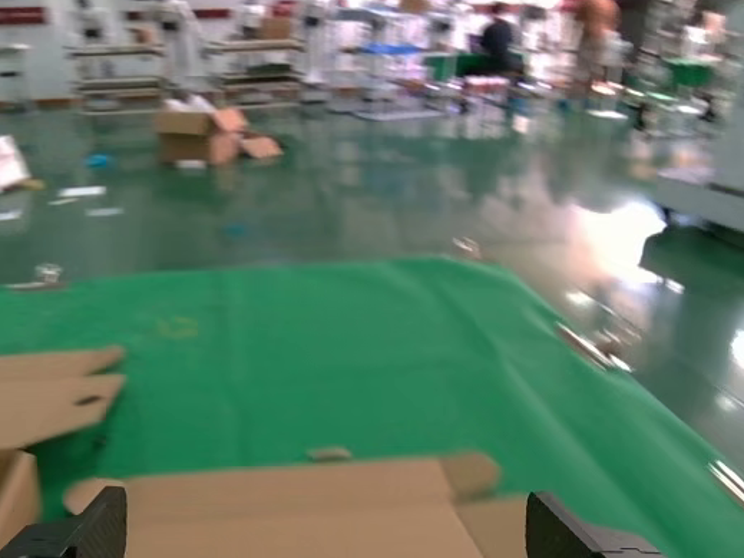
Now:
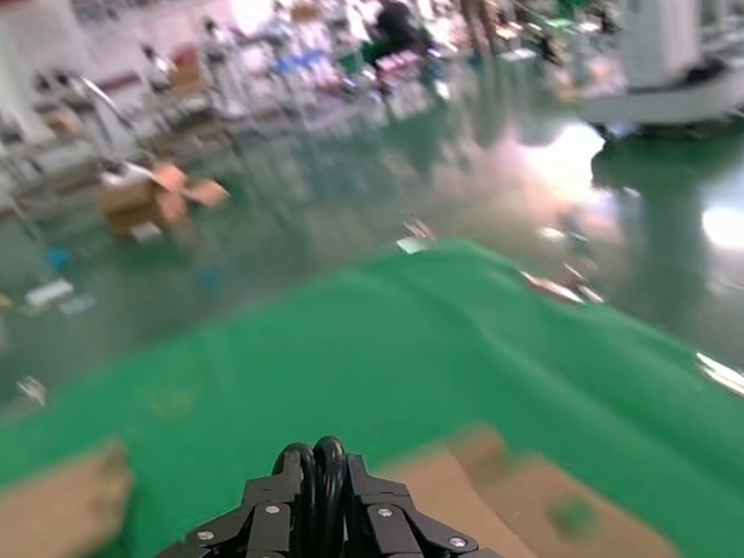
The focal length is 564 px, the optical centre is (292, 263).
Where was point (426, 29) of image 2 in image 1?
[526, 59]
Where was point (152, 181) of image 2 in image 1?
[212, 118]
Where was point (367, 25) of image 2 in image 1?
[470, 36]
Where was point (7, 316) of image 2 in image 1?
[37, 200]
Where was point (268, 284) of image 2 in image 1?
[291, 254]
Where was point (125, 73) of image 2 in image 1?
[220, 7]
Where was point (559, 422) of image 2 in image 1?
[556, 472]
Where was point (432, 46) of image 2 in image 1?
[525, 79]
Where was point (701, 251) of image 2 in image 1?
[724, 363]
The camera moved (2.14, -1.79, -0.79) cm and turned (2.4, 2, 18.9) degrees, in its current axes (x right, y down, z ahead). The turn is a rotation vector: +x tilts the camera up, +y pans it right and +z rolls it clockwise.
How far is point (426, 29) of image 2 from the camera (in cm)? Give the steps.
Match in image 1: (526, 59)
Lens distortion: small
Without the rotation = (526, 59) rotated by (-2.4, -2, -18.9) degrees = (428, 28)
Shift in x = 428 - 426 = 2 px, too small to triangulate
Depth by eye ~ 582.5 cm
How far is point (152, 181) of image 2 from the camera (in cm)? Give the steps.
Match in image 1: (212, 118)
Lens distortion: small
Without the rotation = (212, 118) rotated by (-2.4, -2, -18.9) degrees = (154, 178)
Shift in y = 178 - 181 = -3 px, too small to triangulate
Depth by eye ~ 408.6 cm
